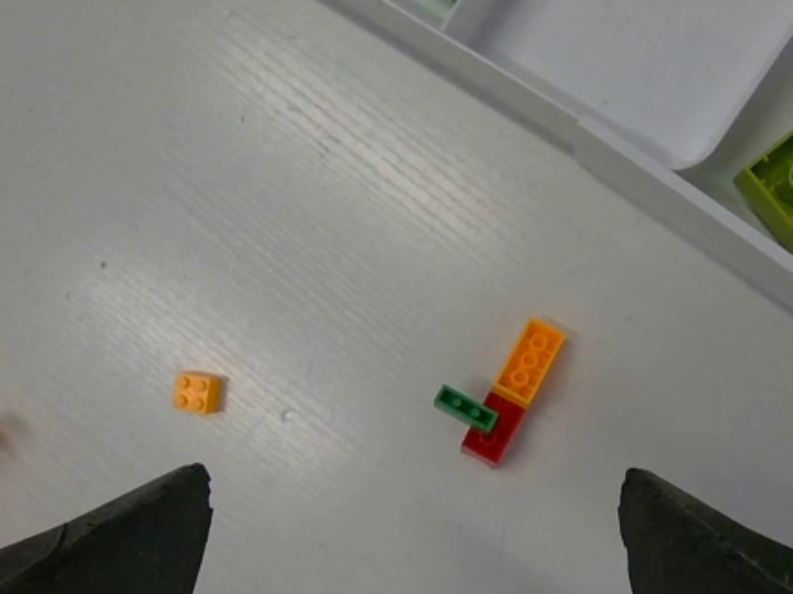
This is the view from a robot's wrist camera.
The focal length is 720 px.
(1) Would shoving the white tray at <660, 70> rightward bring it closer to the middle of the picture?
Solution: no
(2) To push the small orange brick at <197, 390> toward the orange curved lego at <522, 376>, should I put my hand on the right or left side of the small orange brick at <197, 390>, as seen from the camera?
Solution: left
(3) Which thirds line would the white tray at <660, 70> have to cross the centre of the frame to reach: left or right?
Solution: left
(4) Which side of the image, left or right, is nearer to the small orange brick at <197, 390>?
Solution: left
